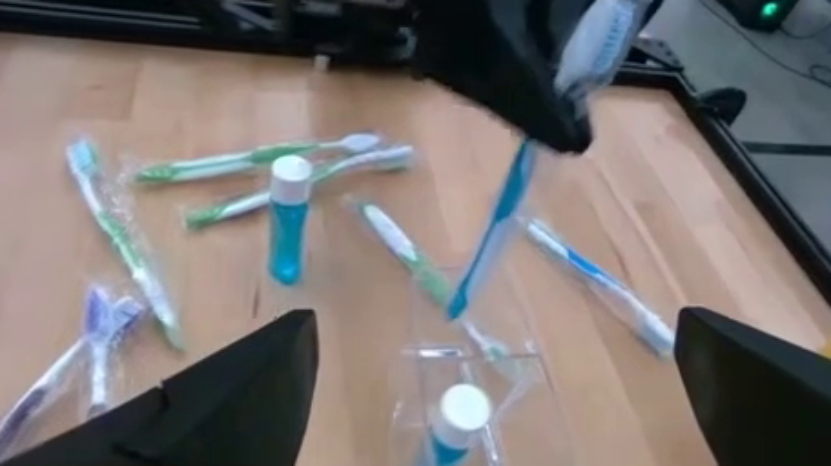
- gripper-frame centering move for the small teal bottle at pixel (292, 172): left by 10.1 centimeters and down by 3.0 centimeters
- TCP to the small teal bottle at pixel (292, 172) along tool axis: 23.4 centimeters
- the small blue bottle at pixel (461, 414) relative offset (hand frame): left by 0.5 centimeters, down by 10.9 centimeters and forward by 11.9 centimeters
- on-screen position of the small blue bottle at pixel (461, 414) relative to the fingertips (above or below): below
